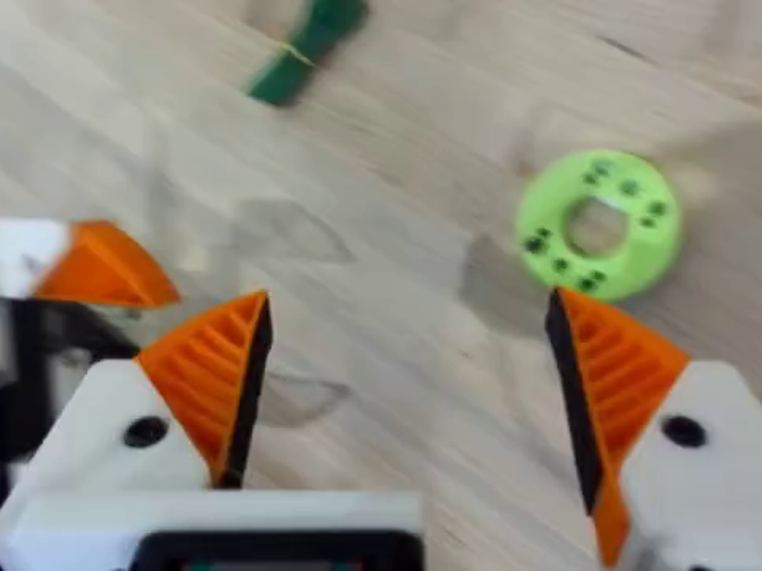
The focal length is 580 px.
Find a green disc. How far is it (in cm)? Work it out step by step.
Position in the image: (605, 175)
Opposite edges: (521, 202), (679, 243)
Size in pixels = sqrt((679 - 521)**2 + (243 - 202)**2) = 163 px
Actual size ~ 8.9 cm
Distance from the camera = focal length * actual size / size in pixels = 580 * 8.9 / 163 = 31.7 cm
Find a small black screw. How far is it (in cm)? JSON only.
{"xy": [150, 422], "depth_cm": 14.9}
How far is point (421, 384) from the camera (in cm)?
41.3
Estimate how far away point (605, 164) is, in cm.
32.5
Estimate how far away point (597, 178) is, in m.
0.327
